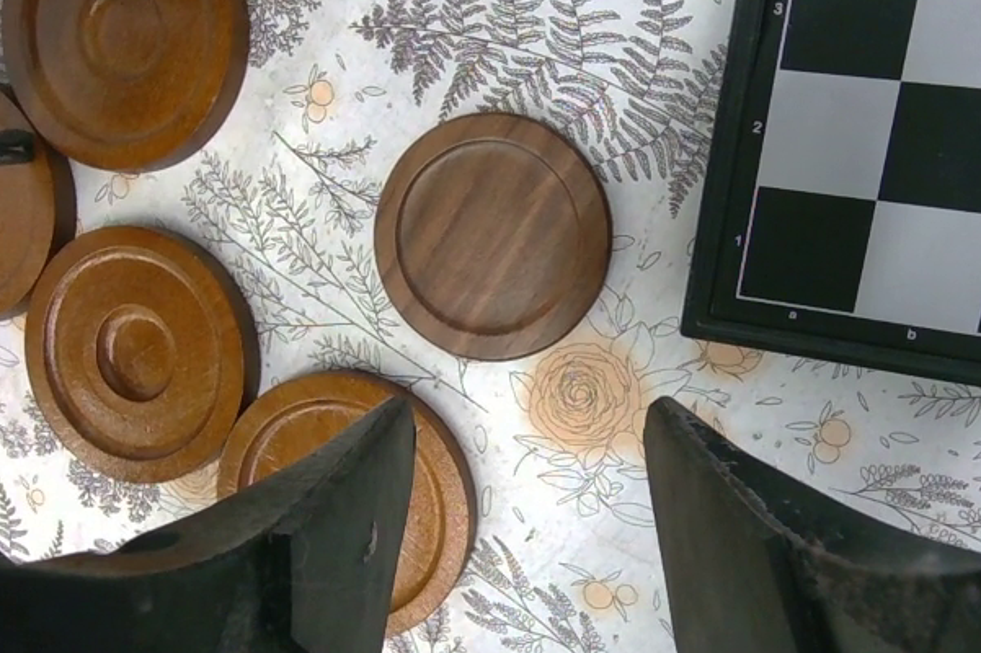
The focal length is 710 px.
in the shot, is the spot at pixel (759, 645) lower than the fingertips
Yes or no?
yes
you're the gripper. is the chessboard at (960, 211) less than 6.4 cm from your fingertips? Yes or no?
no
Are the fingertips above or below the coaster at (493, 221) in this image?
below
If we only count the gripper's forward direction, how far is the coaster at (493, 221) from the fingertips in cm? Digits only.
11.2
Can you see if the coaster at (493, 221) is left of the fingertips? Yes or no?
yes
